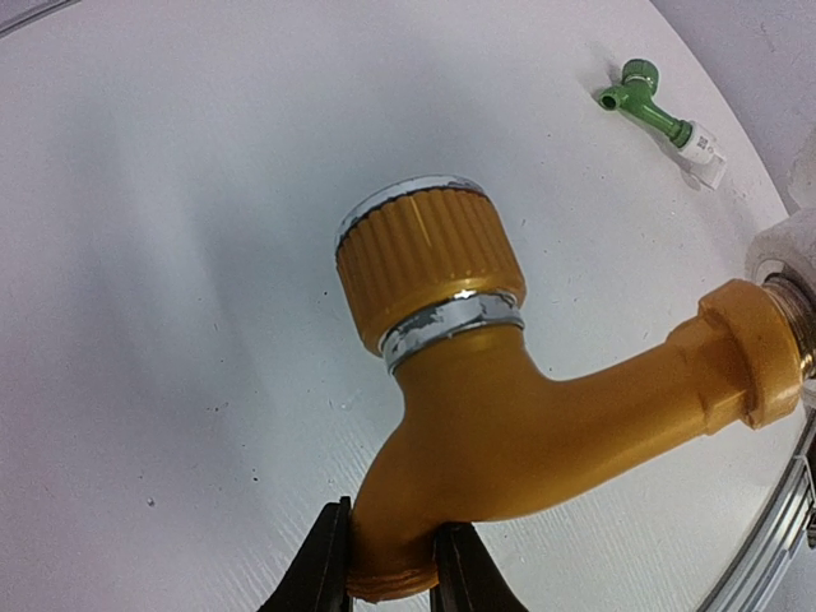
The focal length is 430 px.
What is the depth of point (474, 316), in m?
0.076
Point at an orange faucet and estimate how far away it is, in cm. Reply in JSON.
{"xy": [497, 440], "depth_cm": 7.0}
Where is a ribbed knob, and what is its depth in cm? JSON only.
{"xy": [423, 242], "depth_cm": 7.9}
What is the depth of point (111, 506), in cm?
17.1
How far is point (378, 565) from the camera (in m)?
0.071
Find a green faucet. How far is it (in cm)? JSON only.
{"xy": [630, 96], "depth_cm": 33.2}
